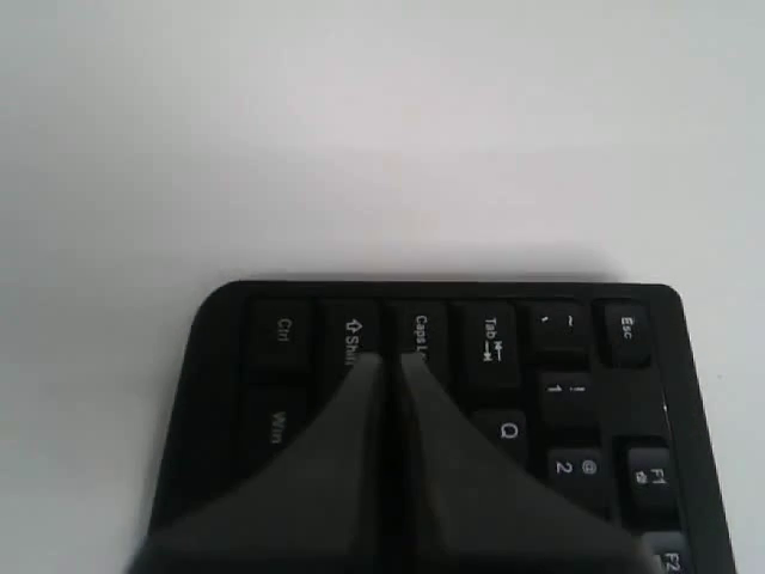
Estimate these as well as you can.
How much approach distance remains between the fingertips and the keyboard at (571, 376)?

Still 36 millimetres.

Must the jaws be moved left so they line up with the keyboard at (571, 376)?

No

